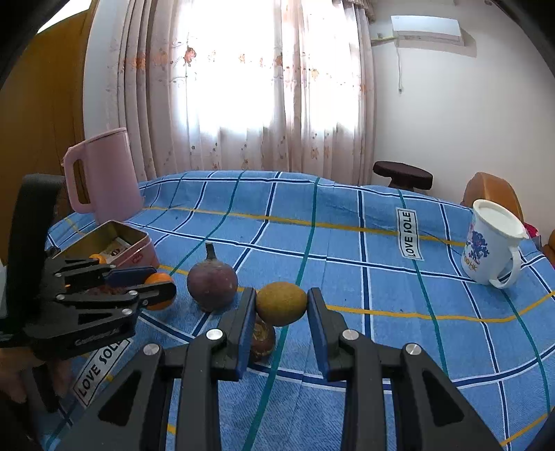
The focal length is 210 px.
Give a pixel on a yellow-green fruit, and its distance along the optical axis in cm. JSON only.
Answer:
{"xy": [282, 303], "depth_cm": 10.6}

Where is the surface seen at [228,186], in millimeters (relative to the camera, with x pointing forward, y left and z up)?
(403, 102, 103)

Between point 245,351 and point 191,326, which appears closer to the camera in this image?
point 245,351

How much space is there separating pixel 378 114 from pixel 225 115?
181.7 centimetres

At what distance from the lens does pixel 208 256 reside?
20.2cm

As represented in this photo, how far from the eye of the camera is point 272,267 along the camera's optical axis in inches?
10.05

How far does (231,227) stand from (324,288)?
19.0cm

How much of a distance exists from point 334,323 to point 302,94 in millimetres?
1618

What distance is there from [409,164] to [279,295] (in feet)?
8.129

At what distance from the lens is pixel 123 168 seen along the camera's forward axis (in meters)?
0.368

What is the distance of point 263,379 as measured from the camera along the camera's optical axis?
13.7cm

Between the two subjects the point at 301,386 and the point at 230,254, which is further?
the point at 230,254

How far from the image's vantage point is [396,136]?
191.7 centimetres

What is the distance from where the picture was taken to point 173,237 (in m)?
0.324

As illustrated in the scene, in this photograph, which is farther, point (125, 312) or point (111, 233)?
point (111, 233)

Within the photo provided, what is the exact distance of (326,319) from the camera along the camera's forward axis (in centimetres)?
8.7

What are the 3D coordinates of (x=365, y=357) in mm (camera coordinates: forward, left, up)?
(61, -29, -41)

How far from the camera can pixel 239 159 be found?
4.033 ft
